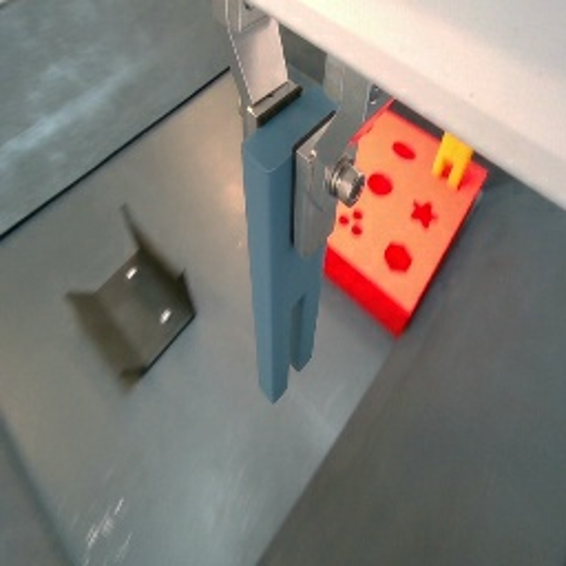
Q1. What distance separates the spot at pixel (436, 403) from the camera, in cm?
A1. About 32.0 cm.

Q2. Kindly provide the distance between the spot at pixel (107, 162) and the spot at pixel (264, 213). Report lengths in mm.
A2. About 549 mm.

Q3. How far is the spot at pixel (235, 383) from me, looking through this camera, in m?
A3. About 0.411 m.

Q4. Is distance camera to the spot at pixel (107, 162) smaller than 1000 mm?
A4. Yes.

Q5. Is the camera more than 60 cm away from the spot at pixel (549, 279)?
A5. No.

